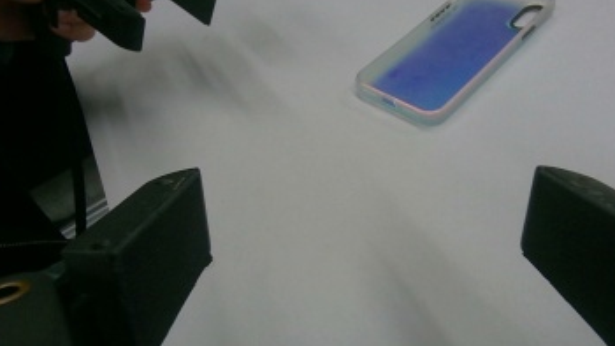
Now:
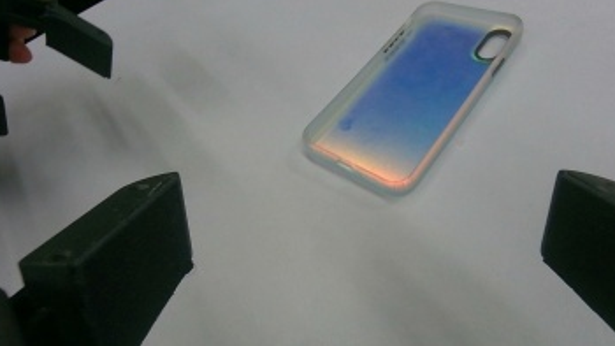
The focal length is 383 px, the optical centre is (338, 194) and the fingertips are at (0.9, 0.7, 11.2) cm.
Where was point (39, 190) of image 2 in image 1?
[139, 116]
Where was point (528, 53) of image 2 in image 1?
[557, 24]
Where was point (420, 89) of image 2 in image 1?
[458, 49]
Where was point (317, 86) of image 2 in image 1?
[371, 45]
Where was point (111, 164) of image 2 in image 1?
[196, 99]
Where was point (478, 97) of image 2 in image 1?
[508, 56]
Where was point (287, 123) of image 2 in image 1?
[343, 71]
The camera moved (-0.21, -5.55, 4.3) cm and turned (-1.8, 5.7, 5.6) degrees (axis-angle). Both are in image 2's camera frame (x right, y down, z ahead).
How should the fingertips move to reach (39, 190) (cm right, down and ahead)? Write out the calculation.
Same point in image 1: (139, 116)
Lens distortion: small
With the camera's turn undone = (139, 116) rotated by (1.8, -5.7, -5.6) degrees = (78, 121)
Disparity in y = 121 − 190 = -69 px
Pixels from centre = 121 − 194 = -73 px
Depth = (focal length × move down − pixels from centre × move ahead) ÷ disparity = (383 × (-5.55) − (-73) × 4.3) ÷ (-69) = (-2125.65 − (-313.9)) ÷ (-69) = -1811.75 ÷ (-69) = 26.3 cm
Right of the camera ≈ -20.7 cm
Down from the camera ≈ -0.3 cm
Offset = (right, down, depth) − fingertips = (-20.7, -0.3, 26.3) − (0.9, 0.7, 11.2) = (-21.6, -1.0, 15.1) cm
Would closing now pinch that exact spot? no
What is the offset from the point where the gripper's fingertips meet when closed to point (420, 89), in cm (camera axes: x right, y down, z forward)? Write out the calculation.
Same point in image 1: (458, 49)
Lens distortion: small
With the camera's turn undone = (458, 49) rotated by (1.8, -5.7, -5.6) degrees = (404, 30)
Disparity in y = 30 − 89 = -59 px
Pixels from centre = 30 − 194 = -164 px
Depth = (focal length × move down − pixels from centre × move ahead) ÷ disparity = (383 × (-5.55) − (-164) × 4.3) ÷ (-59) = (-2125.65 − (-705.2)) ÷ (-59) = -1420.45 ÷ (-59) = 24.1 cm
Right of the camera = (x − centre x) × depth ÷ focal length = (420 − 338) × 24.1 ÷ 383 = 5.2 cm
Down from the camera = (y − centre y) × depth ÷ focal length = (89 − 194) × 24.1 ÷ 383 = -6.6 cm
Offset = (right, down, depth) − fingertips = (5.2, -6.6, 24.1) − (0.9, 0.7, 11.2) = (4.3, -7.3, 12.9) cm
Would closing now pinch that exact spot? no
